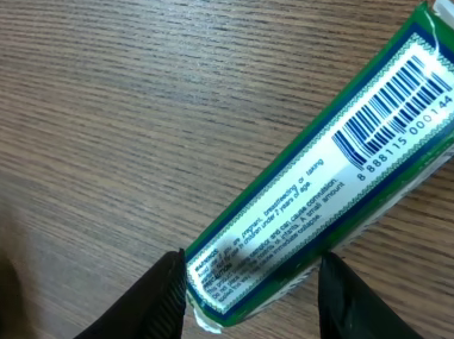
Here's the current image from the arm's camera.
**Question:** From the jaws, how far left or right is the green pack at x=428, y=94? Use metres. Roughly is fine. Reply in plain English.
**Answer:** From here, 0.03 m right.

